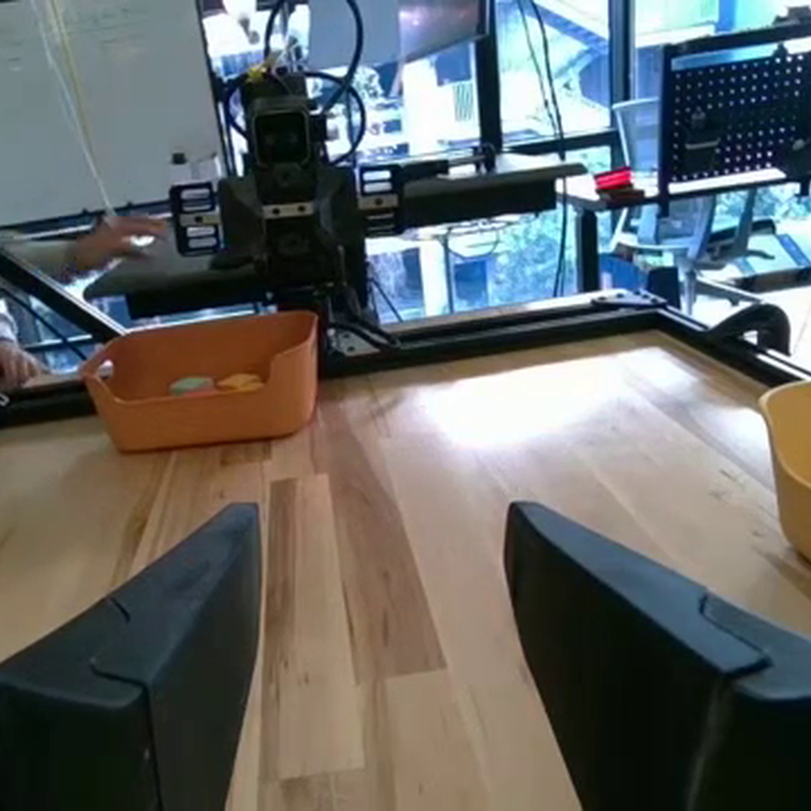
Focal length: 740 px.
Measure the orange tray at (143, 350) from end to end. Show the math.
Actual size ~ 19.2 cm
Edges: (90, 395), (317, 371)
Size in pixels = sqrt((317 - 90)**2 + (395 - 371)**2) = 228 px
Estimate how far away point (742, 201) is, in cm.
314.6
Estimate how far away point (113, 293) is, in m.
1.128
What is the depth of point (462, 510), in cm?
47.4
